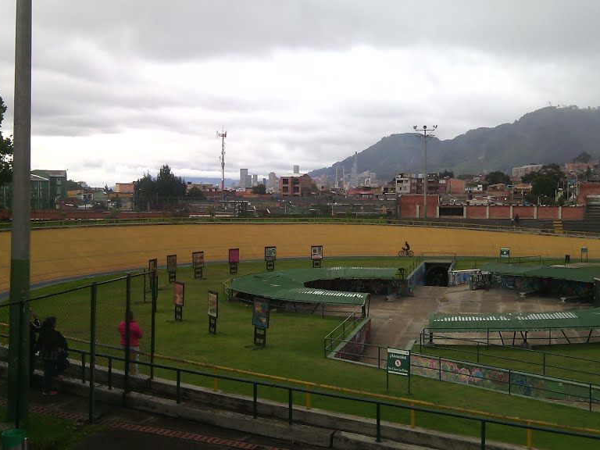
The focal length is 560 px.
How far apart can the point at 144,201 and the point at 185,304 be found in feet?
107

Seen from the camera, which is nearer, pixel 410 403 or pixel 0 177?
pixel 410 403

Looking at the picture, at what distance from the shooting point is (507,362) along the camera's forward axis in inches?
695

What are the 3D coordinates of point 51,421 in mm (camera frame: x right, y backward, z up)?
(-3912, -9217, -3110)

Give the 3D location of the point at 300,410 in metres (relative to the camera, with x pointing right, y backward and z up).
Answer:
(0.01, -9.48, -3.11)

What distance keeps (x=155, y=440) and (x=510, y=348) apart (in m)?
14.1

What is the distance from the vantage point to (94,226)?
41.3 metres

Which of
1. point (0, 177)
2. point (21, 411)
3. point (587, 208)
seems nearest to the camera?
point (21, 411)

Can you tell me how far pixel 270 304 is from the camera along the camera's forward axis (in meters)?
25.6

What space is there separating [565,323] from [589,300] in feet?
38.9

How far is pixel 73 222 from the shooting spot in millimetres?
43085

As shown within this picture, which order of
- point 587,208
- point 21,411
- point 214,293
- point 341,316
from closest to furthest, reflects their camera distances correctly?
point 21,411
point 214,293
point 341,316
point 587,208

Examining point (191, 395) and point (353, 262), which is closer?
point (191, 395)

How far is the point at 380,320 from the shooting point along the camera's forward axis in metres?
25.2

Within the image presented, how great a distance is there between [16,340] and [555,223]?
57740mm

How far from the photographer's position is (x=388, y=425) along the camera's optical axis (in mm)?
8869

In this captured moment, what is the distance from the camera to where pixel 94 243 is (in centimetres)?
3938

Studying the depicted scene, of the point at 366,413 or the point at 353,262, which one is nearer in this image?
the point at 366,413

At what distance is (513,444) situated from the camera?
27.5ft

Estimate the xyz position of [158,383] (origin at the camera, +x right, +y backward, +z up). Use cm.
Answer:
(-261, -1065, -294)

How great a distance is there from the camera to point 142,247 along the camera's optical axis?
4180cm

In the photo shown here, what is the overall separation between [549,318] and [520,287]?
508 inches

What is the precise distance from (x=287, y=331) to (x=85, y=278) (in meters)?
18.7
